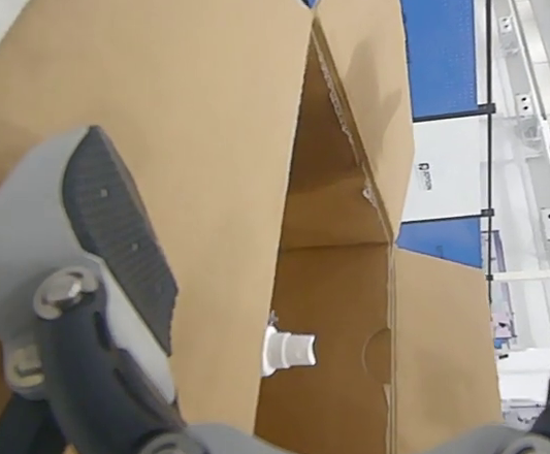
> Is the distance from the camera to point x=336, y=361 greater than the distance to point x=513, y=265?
no
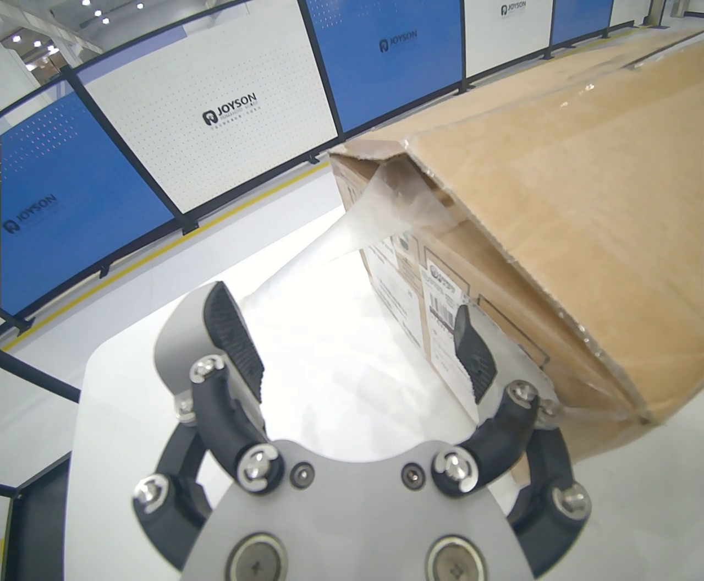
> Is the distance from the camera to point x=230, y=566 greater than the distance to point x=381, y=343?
no
